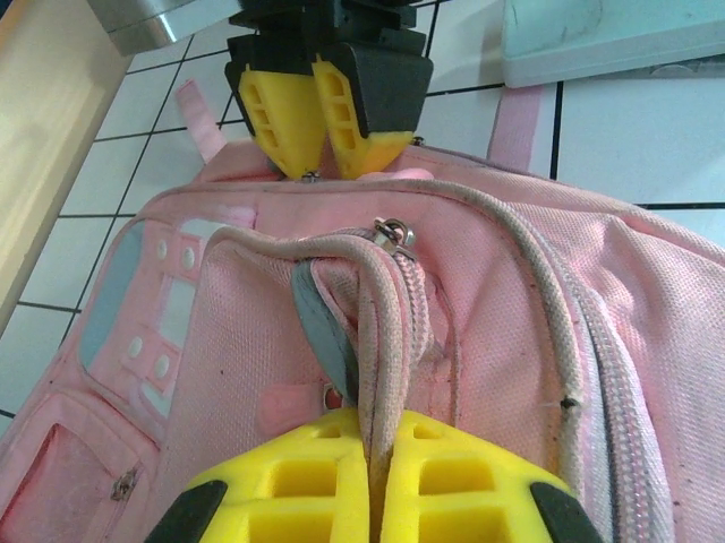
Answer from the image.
Give me the depth of pixel 554,312. Give it in inches. Just the number. -> 4.3
Depth-wise, pixel 436,448 or pixel 90,163: which comes first? -> pixel 436,448
camera to pixel 307,154 distance pls
Give it in inches. Just the number. -> 9.5
Looking at this photo, is pixel 607,249 farther from the camera than pixel 637,404? -> Yes
How far from the camera would you say pixel 375,87 is, in inches? Just the number. -> 7.3
How much distance lies between pixel 554,312 and pixel 637,404, point to point, in inches? Just the number. -> 1.1
